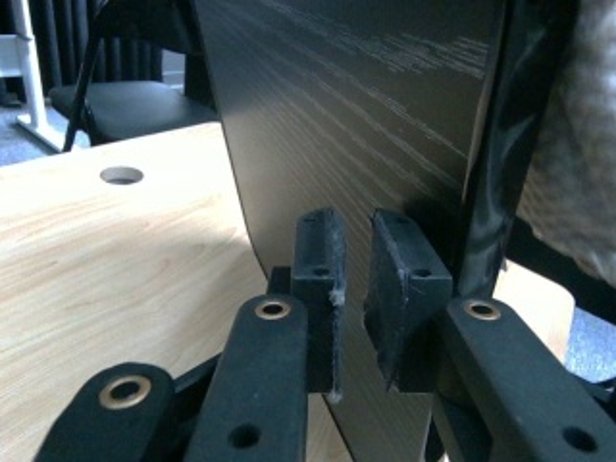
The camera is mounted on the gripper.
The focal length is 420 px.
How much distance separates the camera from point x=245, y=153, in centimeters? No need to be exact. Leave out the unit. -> 31
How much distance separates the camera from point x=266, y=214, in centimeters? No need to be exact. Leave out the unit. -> 31
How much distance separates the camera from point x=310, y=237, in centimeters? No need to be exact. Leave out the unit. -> 10
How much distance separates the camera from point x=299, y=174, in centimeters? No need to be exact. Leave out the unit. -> 21
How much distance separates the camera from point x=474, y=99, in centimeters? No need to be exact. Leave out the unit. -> 7
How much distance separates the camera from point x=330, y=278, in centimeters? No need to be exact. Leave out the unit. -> 8
